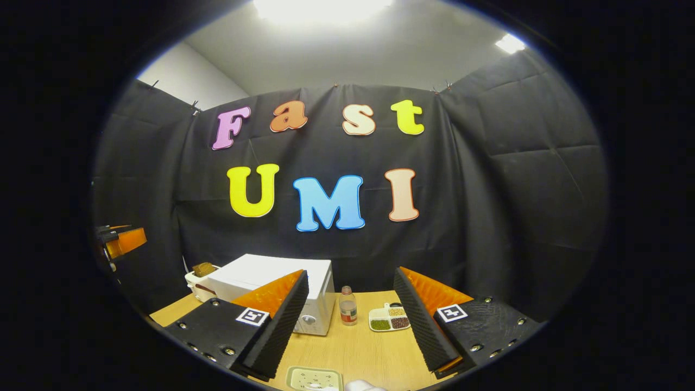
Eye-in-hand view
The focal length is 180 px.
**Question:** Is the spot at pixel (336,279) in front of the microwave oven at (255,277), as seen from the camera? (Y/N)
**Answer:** N

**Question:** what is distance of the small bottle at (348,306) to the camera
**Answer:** Depth: 18.3 inches.

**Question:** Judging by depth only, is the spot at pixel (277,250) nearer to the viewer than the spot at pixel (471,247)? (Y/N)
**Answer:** N

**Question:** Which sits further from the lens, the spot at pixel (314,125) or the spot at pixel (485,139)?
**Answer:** The spot at pixel (314,125) is the farther one.

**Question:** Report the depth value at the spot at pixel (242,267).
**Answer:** Looks like 20.3 inches.

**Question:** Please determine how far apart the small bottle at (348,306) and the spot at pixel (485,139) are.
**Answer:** Looks like 37.3 inches.

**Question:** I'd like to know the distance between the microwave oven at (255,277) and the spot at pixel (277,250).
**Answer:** 14.8 inches

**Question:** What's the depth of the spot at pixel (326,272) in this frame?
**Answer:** 21.4 inches from the camera.

